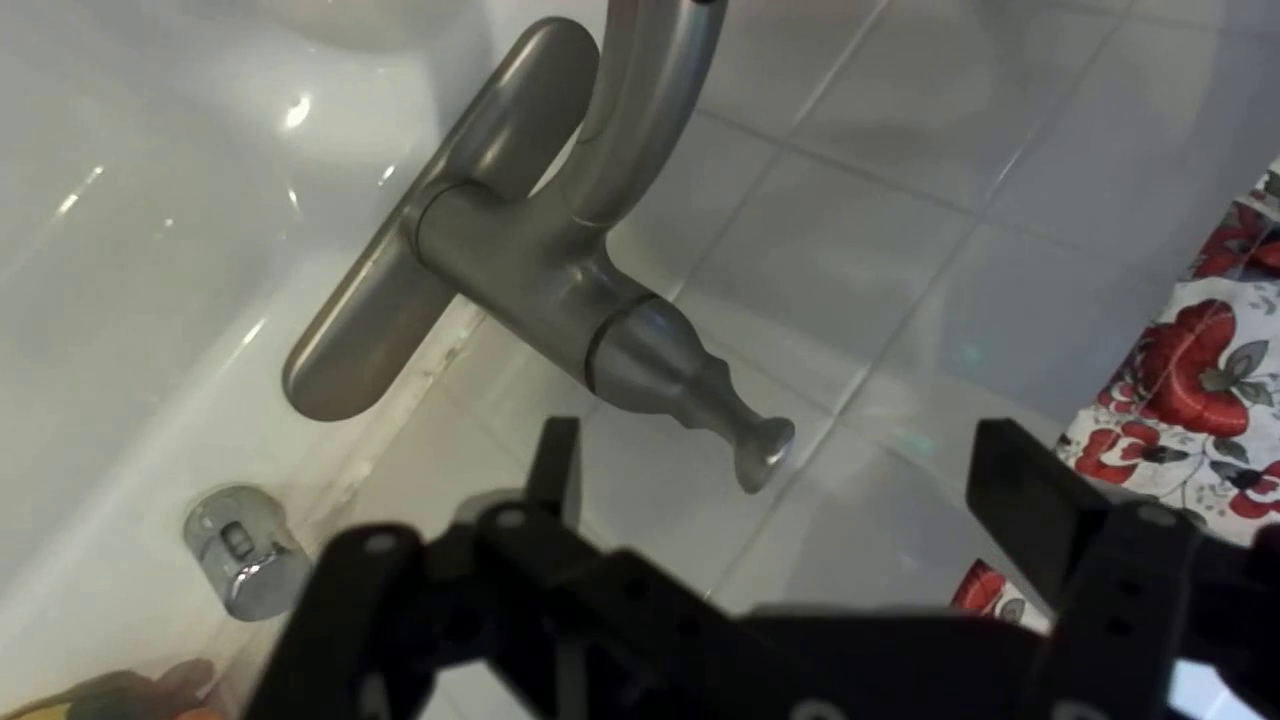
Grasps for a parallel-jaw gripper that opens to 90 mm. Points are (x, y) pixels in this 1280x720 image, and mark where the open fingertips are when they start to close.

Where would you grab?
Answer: [[177, 574], [317, 527]]

